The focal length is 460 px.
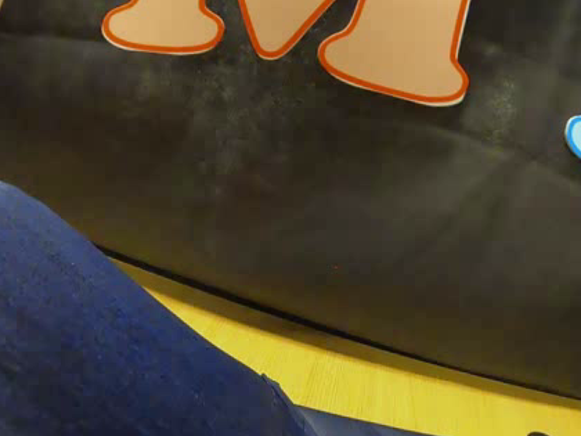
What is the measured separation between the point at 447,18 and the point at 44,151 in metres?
0.473

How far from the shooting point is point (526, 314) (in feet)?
1.499

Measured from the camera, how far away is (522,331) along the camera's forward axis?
465 mm

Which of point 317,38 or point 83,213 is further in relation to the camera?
point 83,213

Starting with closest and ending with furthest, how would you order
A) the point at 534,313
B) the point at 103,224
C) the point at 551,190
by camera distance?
the point at 551,190, the point at 534,313, the point at 103,224

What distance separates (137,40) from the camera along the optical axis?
377 mm

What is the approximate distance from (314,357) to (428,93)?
1.131ft

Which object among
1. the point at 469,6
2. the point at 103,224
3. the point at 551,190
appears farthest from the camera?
the point at 103,224

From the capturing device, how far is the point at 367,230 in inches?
17.69

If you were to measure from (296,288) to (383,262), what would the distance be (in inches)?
4.07

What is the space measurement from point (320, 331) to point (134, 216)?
276mm

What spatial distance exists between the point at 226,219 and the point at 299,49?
21.3cm

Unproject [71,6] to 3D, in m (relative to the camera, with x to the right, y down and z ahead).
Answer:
(-0.236, -0.273, 0.394)

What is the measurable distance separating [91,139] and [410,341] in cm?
45.6

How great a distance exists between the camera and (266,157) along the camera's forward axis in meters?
0.437

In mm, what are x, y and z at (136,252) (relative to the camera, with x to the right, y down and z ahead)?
(-187, 45, 514)

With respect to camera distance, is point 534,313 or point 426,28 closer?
point 426,28

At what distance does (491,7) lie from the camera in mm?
360

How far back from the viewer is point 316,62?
0.395 metres

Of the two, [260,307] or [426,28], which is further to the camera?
[260,307]

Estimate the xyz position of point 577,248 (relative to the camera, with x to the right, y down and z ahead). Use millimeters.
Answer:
(321, 30, 422)

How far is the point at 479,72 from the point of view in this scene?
1.259 feet

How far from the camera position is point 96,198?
0.492m
